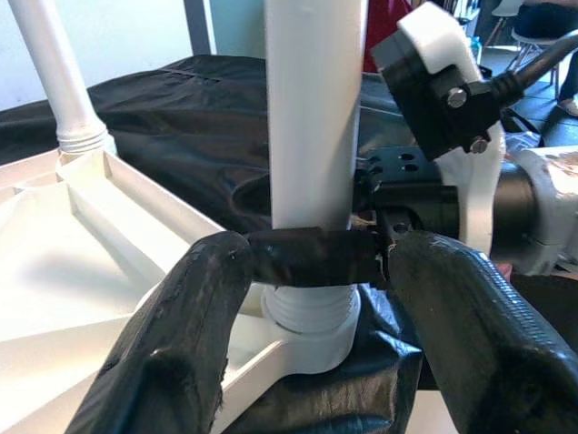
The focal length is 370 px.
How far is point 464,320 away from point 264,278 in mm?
102

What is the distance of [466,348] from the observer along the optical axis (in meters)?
0.066

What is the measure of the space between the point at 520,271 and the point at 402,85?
0.105m

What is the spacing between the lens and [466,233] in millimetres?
148

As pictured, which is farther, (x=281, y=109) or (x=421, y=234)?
(x=281, y=109)

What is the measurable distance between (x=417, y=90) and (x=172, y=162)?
0.984 ft

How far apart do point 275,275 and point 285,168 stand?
0.045 m

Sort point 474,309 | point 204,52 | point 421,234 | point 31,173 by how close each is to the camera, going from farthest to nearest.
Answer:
point 204,52 → point 31,173 → point 421,234 → point 474,309

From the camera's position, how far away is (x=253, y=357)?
0.648 feet

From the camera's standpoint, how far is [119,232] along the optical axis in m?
0.261

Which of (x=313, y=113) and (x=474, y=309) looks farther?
(x=313, y=113)

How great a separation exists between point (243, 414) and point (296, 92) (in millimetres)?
155

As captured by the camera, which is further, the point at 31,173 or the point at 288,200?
the point at 31,173

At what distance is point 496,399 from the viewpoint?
0.060m

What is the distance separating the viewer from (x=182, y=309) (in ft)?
0.214

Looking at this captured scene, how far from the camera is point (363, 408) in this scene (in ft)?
0.617

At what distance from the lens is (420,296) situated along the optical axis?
3.37 inches

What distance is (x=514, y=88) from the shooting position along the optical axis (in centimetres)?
12.2

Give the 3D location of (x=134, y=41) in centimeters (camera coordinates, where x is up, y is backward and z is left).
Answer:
(34.8, -73.6, 30.5)

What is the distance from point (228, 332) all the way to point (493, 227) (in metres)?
0.124

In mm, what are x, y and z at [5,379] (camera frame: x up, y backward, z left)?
(-77, -178, 135)

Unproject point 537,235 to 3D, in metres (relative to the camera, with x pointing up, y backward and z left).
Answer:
(-0.008, -0.155, -0.105)

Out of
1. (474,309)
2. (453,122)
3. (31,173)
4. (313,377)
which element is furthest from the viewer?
(31,173)
